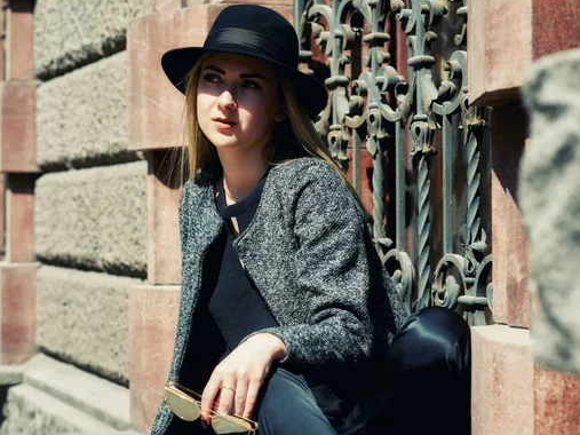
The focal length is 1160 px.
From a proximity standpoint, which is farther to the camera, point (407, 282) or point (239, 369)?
point (407, 282)

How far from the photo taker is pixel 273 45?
2.94m

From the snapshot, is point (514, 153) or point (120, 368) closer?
point (514, 153)

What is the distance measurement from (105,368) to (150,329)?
990 millimetres

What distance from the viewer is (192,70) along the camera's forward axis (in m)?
3.10

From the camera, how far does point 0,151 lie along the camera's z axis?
22.7ft

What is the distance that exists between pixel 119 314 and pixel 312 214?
284 centimetres

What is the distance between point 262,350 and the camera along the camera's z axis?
7.95 ft

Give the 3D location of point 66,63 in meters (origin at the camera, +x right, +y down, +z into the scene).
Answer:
(-1.21, -0.83, 6.29)

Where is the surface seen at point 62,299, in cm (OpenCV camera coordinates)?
(-124, 45, 633)

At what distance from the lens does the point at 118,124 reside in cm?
539

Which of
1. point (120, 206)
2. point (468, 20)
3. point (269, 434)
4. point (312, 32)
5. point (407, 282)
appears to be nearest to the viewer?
point (269, 434)

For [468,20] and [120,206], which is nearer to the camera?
[468,20]

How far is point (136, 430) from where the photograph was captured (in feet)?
15.8

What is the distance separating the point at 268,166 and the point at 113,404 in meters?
2.53

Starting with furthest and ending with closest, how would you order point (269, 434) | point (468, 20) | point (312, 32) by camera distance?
point (312, 32) > point (468, 20) > point (269, 434)

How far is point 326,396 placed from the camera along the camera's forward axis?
2.62m

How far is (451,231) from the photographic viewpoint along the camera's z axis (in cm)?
334

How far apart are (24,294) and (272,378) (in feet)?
15.5

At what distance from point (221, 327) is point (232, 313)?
0.07m

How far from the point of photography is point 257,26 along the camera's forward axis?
2.94m

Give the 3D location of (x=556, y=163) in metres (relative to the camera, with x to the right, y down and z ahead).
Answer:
(0.18, -0.04, 0.80)

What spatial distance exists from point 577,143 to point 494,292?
1.94m
